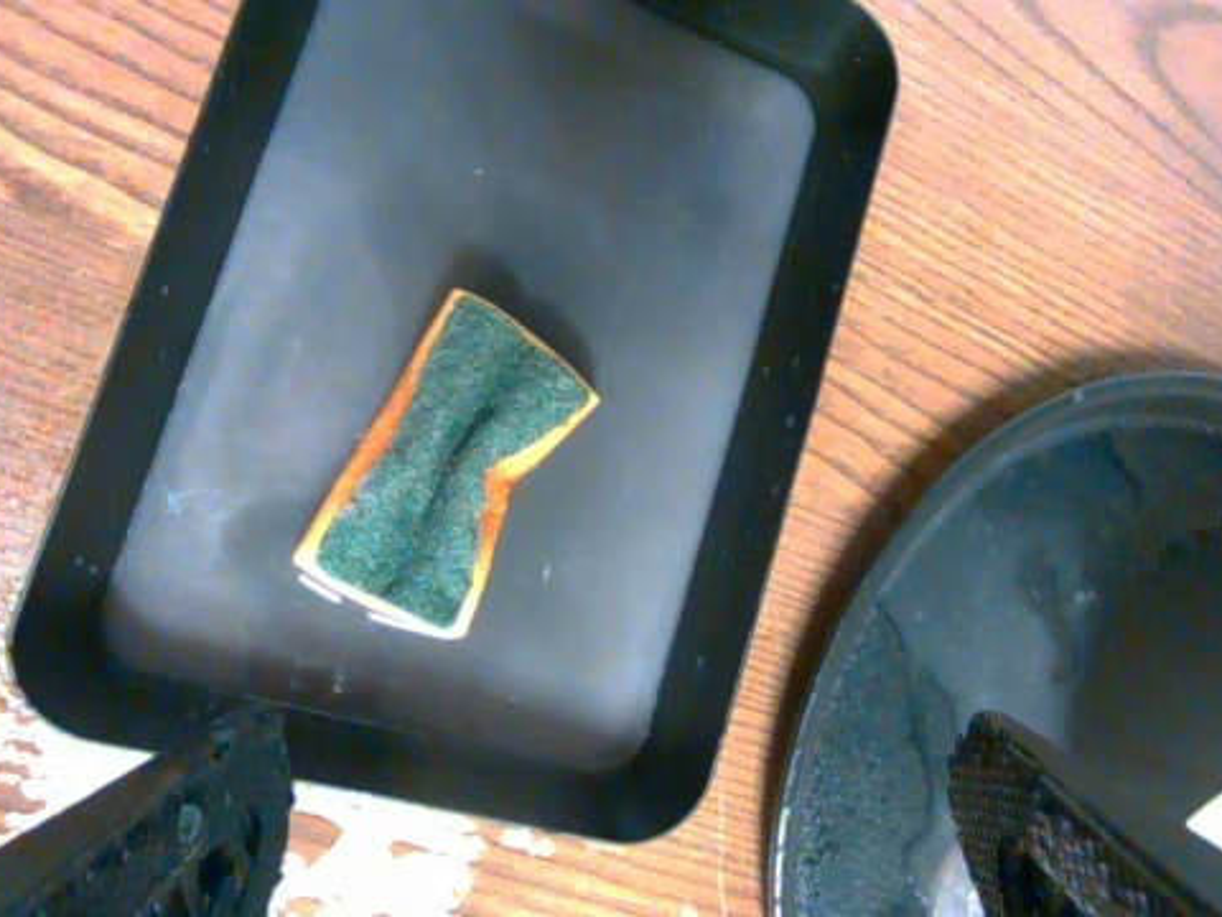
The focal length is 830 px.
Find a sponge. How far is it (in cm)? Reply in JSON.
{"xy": [495, 398], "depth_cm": 23.8}
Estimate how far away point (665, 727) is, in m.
0.28
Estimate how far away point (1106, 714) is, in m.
0.33
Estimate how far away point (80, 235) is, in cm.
23.5
